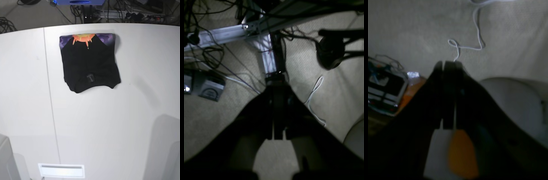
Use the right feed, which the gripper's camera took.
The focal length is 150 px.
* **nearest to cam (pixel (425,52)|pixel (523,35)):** Pixel (523,35).
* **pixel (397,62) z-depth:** 130 cm.
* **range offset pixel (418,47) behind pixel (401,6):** 28 cm.
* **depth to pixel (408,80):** 148 cm.
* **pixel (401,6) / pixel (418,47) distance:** 31 cm.
